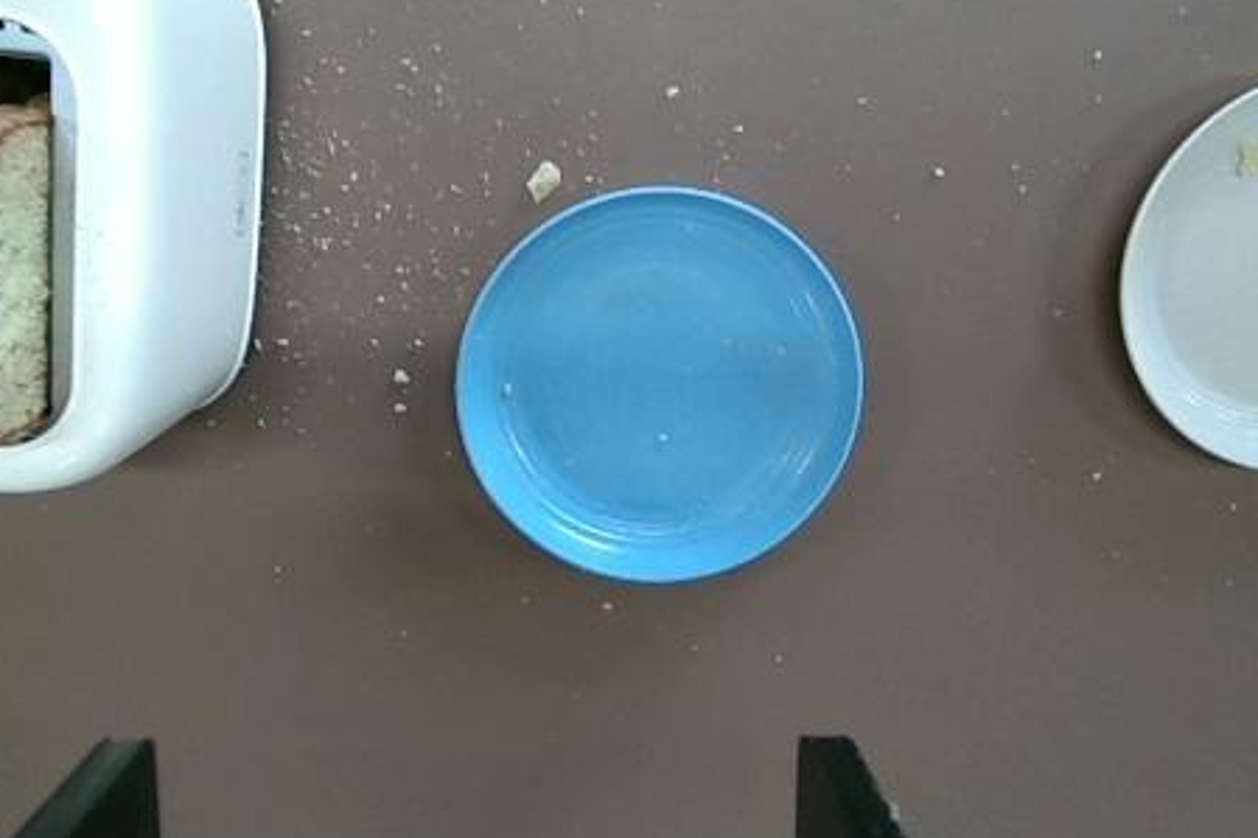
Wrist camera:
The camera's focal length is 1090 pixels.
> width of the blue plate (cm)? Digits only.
19.6
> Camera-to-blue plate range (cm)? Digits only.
54.4
